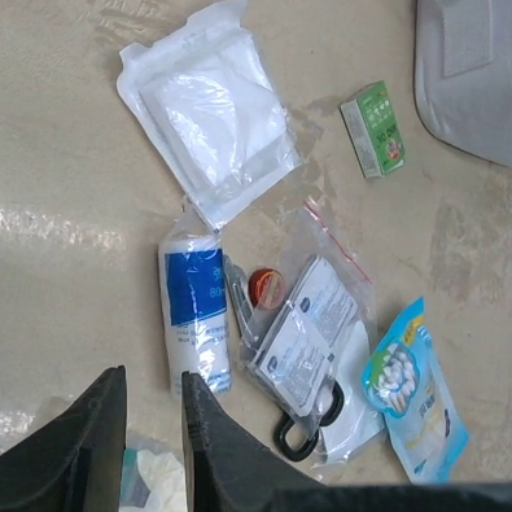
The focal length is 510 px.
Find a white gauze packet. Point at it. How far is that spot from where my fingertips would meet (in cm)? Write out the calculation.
Where the fingertips would meet: pixel (152, 379), depth ≈ 14.8 cm
White gauze packet: pixel (196, 90), depth ≈ 26.1 cm
Forward = object depth - fingertip depth = 26.1 - 14.8 = 11.3 cm
Right of the fingertips ≈ 1.6 cm
Down from the fingertips ≈ -13.1 cm
Distance = sqrt(forward^2 + right^2 + down^2) = sqrt(11.3^2 + 1.6^2 + (-13.1)^2) = 17.4 cm
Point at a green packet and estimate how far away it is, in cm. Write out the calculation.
Pixel: (370, 117)
Edge pixels: (361, 91), (388, 173)
Size in the image = sqrt((388 - 361)^2 + (173 - 91)^2) = 86 px
True size ≈ 5.9 cm
Depth = focal length * true size / size in the image = 510 * 5.9 / 86 = 35.0 cm
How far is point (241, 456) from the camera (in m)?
0.08
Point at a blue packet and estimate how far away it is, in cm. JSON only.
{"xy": [403, 383], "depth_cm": 37.2}
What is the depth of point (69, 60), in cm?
24.1
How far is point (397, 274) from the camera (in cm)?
39.6
